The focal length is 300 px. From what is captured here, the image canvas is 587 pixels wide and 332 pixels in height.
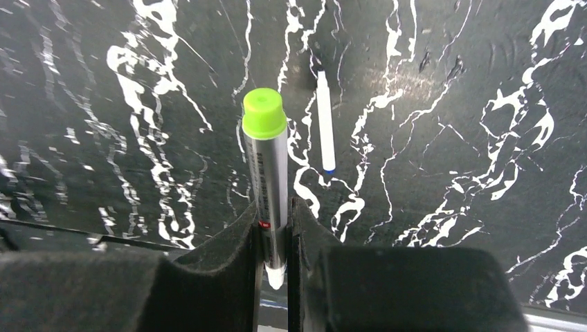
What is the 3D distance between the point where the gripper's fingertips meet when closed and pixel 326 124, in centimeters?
9.8

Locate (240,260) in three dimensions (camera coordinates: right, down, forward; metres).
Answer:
(-0.013, 0.022, 0.072)

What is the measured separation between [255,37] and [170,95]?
0.272 ft

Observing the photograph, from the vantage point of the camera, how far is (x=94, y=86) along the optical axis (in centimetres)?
23.8

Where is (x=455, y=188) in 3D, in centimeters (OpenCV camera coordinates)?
(13.4, 1.6, 24.8)

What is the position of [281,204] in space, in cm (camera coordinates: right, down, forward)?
(-0.4, 1.2, 10.7)

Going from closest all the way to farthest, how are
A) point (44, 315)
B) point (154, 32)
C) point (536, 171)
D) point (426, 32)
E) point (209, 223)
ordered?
1. point (44, 315)
2. point (426, 32)
3. point (154, 32)
4. point (536, 171)
5. point (209, 223)

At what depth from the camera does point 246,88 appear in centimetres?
22.3

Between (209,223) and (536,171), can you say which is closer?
(536,171)

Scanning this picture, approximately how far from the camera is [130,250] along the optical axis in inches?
14.19

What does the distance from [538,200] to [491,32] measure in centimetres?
14.9

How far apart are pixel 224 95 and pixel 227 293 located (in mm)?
195

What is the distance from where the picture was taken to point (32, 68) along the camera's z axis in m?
0.24

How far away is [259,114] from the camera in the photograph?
0.08 m

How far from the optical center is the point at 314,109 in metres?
0.23

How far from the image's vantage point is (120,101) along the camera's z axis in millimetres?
243

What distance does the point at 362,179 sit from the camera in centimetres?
25.5

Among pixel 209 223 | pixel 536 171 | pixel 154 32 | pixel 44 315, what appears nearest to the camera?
pixel 44 315

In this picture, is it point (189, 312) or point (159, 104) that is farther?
point (159, 104)

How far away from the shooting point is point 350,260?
3.3cm

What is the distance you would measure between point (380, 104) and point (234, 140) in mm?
119

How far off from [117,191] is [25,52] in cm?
13.7

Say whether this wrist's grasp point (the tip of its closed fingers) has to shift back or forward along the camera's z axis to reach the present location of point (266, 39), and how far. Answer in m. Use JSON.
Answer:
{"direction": "forward", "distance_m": 0.052}

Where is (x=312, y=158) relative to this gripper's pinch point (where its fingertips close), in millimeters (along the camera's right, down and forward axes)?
(24, -26, 100)

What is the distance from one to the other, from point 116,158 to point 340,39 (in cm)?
22.5

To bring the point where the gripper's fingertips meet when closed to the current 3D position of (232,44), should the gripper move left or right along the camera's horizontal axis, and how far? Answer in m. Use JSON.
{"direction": "left", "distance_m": 0.034}

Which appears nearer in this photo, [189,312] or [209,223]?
[189,312]
